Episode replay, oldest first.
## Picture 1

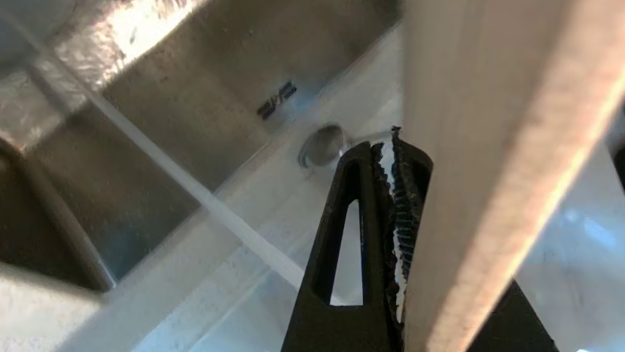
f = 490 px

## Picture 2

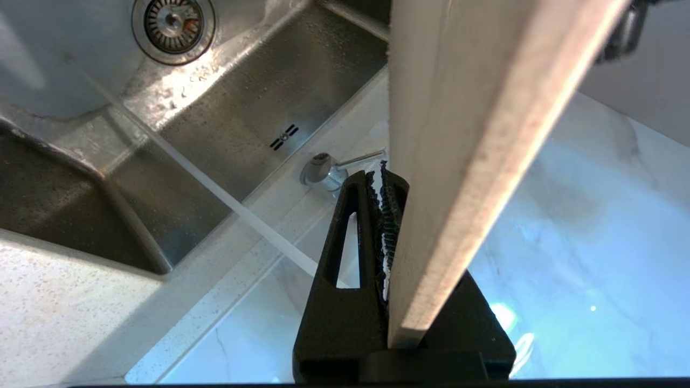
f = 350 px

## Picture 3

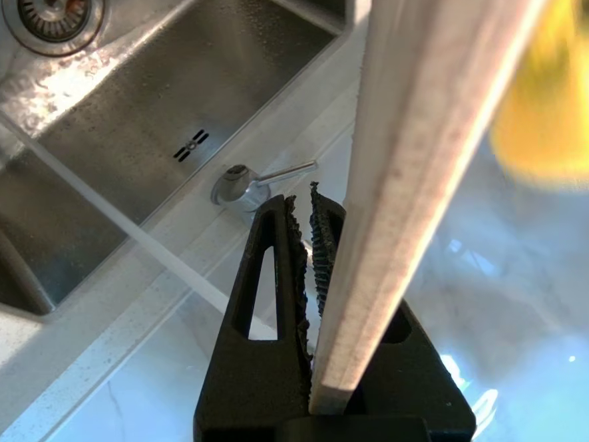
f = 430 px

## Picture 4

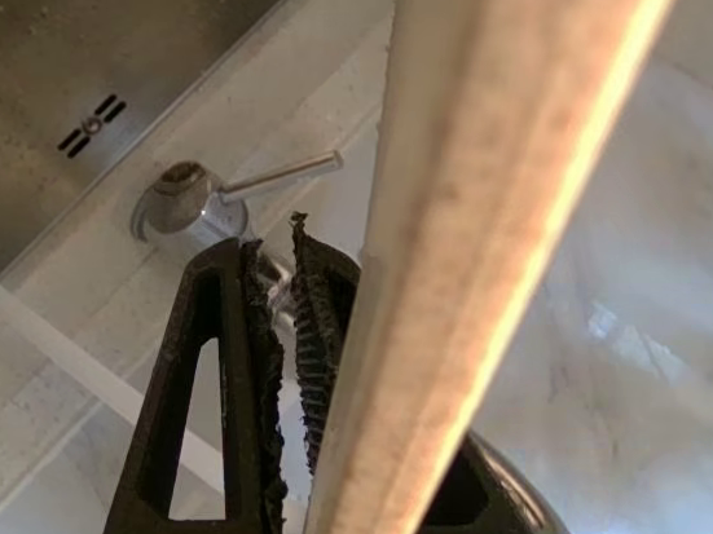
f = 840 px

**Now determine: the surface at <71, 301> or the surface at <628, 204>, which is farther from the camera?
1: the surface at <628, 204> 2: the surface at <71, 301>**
1: the surface at <628, 204>

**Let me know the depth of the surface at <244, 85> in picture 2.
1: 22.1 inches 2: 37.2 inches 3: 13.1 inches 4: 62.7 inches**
1: 22.1 inches

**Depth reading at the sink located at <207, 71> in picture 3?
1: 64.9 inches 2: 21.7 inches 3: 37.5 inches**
2: 21.7 inches

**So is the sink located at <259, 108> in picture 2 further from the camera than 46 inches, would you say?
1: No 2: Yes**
1: No

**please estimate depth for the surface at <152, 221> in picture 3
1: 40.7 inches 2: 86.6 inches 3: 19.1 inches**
3: 19.1 inches

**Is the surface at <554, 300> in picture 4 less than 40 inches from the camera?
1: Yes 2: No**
1: Yes

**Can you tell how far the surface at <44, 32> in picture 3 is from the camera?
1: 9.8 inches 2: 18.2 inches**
2: 18.2 inches

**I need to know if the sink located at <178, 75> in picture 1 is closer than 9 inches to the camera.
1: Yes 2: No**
2: No

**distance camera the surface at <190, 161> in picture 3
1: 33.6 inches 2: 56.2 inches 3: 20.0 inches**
3: 20.0 inches

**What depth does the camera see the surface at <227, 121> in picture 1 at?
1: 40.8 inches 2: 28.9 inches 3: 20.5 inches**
3: 20.5 inches

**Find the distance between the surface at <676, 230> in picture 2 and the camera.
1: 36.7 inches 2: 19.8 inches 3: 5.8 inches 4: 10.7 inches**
2: 19.8 inches

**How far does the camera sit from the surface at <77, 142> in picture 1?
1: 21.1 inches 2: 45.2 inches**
1: 21.1 inches

